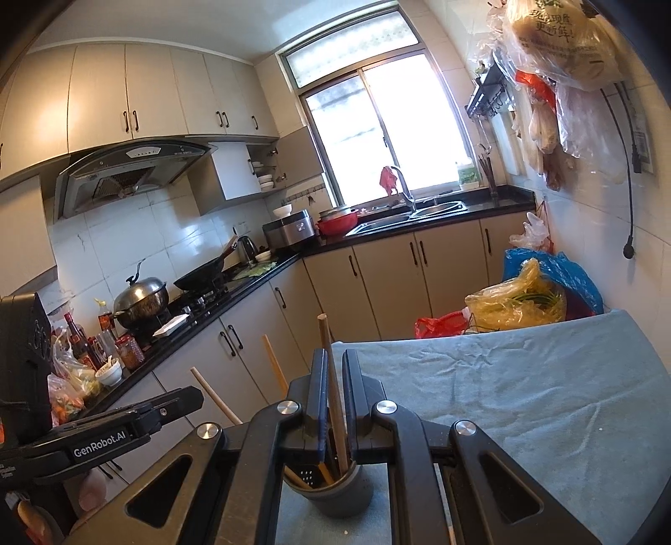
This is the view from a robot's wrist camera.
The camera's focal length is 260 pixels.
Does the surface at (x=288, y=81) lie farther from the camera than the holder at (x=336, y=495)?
Yep
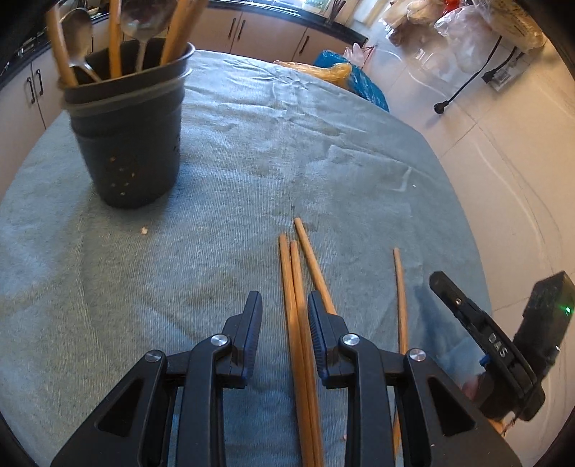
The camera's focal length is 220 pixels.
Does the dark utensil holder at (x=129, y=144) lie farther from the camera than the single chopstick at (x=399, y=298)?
Nope
